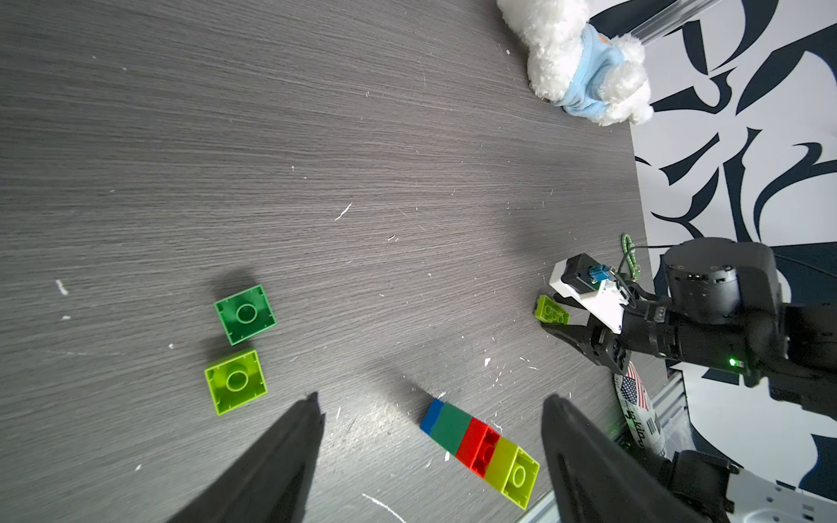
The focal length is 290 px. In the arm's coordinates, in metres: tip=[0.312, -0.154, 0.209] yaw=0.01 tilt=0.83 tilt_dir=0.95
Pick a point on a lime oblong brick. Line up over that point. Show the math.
Lime oblong brick: at (512, 469)
Going straight down, the gripper lands at: (306, 346)
Error right in the image ≈ 0.132 m
Error up in the image ≈ -0.082 m
Image right, in the arm's axes = (cos(yaw), sin(yaw)) = (cos(0.01), sin(0.01)) = (1.000, 0.010)
Image up, in the arm's axes = (-sin(yaw), cos(yaw)) = (-0.010, 1.000)
Move = error right × image right + error up × image up = 0.132 × (1.000, 0.010) + (-0.082) × (-0.010, 1.000) = (0.133, -0.081) m
Goal = tip + move = (0.312, -0.154) + (0.133, -0.081) = (0.445, -0.235) m
Length of the move = √(0.133² + (-0.081)²) = 0.156 m
Lined up already (within 0.02 m)? 0.156 ≥ 0.02, so no
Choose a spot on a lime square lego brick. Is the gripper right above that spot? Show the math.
Lime square lego brick: at (233, 375)
Going straight down, the gripper lands at: (306, 346)
Error right in the image ≈ -0.052 m
Error up in the image ≈ -0.013 m
Image right, in the arm's axes = (cos(yaw), sin(yaw)) = (cos(0.01), sin(0.01)) = (1.000, 0.010)
Image up, in the arm's axes = (-sin(yaw), cos(yaw)) = (-0.010, 1.000)
Move = error right × image right + error up × image up = -0.052 × (1.000, 0.010) + (-0.013) × (-0.010, 1.000) = (-0.052, -0.014) m
Goal = tip + move = (0.312, -0.154) + (-0.052, -0.014) = (0.260, -0.168) m
Length of the move = √((-0.052)² + (-0.014)²) = 0.054 m
Lined up (within 0.02 m)? 0.054 ≥ 0.02, so no
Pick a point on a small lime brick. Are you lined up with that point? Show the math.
Small lime brick: at (550, 313)
Going straight down, the gripper lands at: (306, 346)
Error right in the image ≈ 0.328 m
Error up in the image ≈ 0.022 m
Image right, in the arm's axes = (cos(yaw), sin(yaw)) = (cos(0.01), sin(0.01)) = (1.000, 0.010)
Image up, in the arm's axes = (-sin(yaw), cos(yaw)) = (-0.010, 1.000)
Move = error right × image right + error up × image up = 0.328 × (1.000, 0.010) + 0.022 × (-0.010, 1.000) = (0.328, 0.025) m
Goal = tip + move = (0.312, -0.154) + (0.328, 0.025) = (0.640, -0.129) m
Length of the move = √(0.328² + 0.025²) = 0.329 m
Lined up (within 0.02 m)? 0.329 ≥ 0.02, so no
